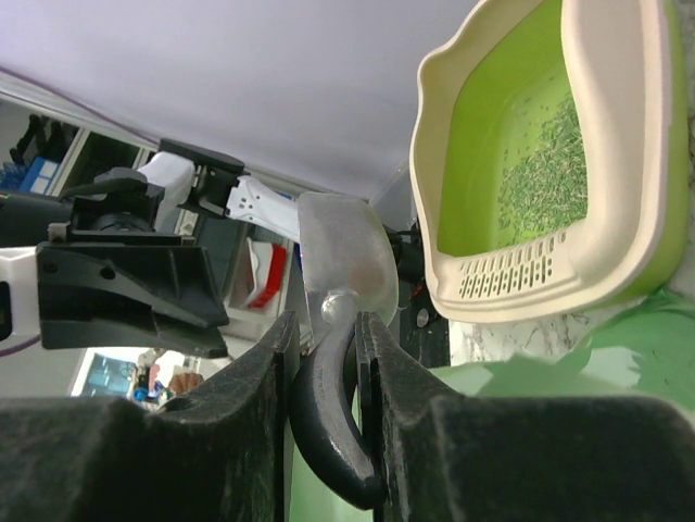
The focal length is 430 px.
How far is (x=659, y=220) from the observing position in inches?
11.33

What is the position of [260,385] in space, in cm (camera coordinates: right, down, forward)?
(-1.8, 2.4, 8.4)

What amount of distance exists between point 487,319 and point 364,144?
0.556 m

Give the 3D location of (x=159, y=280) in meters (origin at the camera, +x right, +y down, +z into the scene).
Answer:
(-0.124, 0.011, 0.278)

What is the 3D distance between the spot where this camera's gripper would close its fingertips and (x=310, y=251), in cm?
3.6

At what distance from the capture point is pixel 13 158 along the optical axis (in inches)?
85.69

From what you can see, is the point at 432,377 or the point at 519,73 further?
the point at 519,73

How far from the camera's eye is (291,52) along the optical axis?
0.698m

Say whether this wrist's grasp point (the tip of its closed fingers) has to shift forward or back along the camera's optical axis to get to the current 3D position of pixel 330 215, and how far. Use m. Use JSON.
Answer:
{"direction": "forward", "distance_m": 0.039}

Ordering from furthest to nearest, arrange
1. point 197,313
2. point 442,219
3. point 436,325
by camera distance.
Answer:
point 436,325 > point 442,219 > point 197,313

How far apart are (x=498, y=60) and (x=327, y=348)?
0.538 m

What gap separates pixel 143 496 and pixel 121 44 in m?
0.849

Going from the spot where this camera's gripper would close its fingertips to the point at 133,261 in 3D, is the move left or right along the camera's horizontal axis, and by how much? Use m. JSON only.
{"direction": "left", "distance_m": 0.134}

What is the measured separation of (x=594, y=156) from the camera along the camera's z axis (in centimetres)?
31.5

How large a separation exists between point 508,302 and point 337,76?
1.723 ft

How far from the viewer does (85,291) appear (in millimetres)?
270

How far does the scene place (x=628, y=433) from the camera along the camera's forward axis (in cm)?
3.2

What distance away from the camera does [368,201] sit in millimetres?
1034

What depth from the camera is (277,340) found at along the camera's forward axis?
0.112m

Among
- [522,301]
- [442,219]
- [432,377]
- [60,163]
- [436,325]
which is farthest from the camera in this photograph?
[60,163]

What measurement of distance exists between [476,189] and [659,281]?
0.280 m

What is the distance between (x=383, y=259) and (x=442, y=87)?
1.461 feet

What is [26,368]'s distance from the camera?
224.5 cm

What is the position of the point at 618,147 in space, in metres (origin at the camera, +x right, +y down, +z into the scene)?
(0.195, -0.084, 0.306)

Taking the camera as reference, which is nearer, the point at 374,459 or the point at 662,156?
the point at 374,459

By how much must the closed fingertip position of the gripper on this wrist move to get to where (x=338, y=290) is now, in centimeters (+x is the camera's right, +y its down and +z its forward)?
(0.2, -0.7, 2.4)

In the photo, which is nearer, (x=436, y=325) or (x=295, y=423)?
(x=295, y=423)
